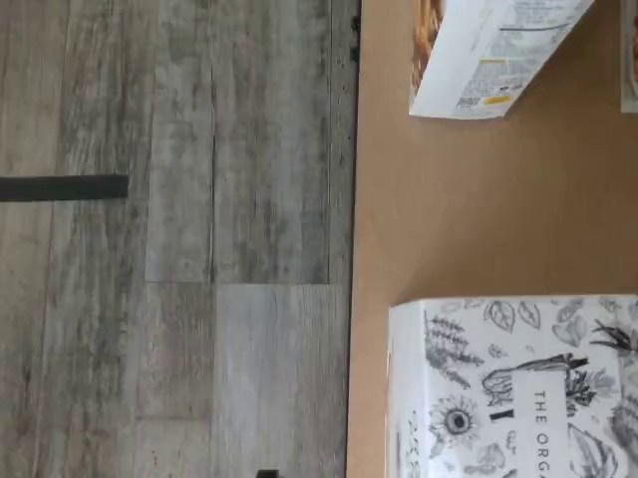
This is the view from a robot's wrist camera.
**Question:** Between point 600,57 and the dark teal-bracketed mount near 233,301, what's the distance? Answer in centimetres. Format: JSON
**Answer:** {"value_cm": null}

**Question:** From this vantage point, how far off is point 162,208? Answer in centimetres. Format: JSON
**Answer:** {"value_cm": 44.7}

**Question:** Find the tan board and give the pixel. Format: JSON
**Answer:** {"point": [439, 229]}

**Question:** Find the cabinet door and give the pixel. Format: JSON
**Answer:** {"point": null}

